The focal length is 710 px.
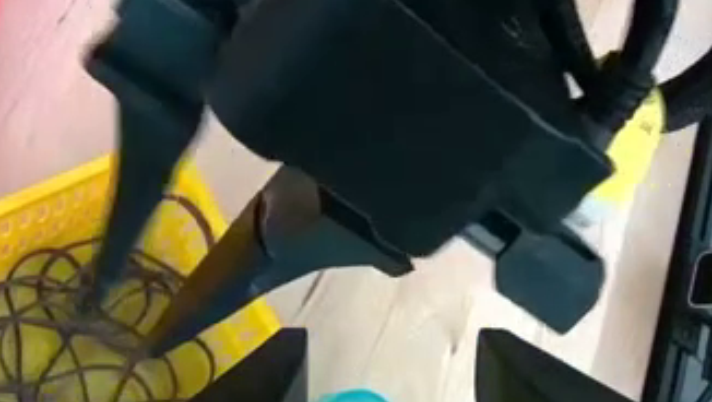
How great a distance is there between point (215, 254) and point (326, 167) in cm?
8.9

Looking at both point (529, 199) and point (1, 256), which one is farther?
point (1, 256)

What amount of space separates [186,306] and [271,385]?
113mm

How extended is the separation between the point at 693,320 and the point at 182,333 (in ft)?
1.264

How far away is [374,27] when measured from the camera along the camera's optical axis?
0.104m

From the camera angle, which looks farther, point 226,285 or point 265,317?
point 265,317

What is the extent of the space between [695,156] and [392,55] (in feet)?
1.629

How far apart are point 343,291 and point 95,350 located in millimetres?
125

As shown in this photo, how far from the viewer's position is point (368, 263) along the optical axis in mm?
169

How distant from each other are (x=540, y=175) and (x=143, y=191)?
97 mm

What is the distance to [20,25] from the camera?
0.996ft

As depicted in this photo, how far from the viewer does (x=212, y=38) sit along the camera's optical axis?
15.1cm

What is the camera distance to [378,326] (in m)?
0.361

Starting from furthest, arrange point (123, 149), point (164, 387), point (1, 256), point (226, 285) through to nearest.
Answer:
point (164, 387) > point (1, 256) > point (226, 285) > point (123, 149)

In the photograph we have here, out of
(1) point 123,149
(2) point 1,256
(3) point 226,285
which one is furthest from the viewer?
(2) point 1,256

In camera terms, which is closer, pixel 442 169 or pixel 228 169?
pixel 442 169

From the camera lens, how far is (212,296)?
18.5 cm

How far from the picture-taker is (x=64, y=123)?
30.3cm

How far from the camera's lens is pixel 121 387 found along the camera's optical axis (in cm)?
28.4

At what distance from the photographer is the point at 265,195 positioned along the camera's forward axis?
0.197 m

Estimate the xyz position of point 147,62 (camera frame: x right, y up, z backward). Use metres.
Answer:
(-0.045, 0.030, -0.152)

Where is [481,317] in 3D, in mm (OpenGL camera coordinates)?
(69, -65, -396)

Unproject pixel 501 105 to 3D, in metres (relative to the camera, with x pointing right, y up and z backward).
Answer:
(0.021, 0.014, -0.107)
